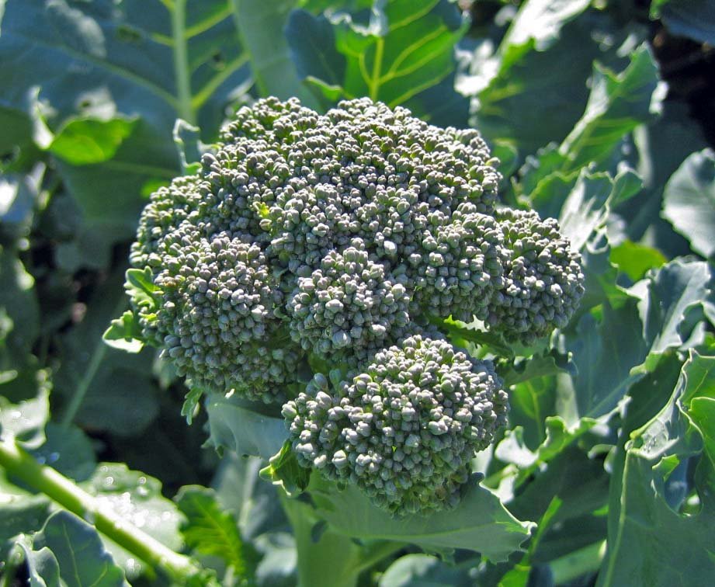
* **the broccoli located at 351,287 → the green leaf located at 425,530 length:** 2.9 inches.
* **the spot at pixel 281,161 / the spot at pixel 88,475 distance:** 5.7 inches.
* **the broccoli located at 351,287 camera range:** 11.2 inches.
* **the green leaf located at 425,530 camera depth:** 12.0 inches.
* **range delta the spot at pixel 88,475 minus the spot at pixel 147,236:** 2.3 inches.
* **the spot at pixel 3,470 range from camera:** 14.5 inches.
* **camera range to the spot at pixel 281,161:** 12.3 inches.
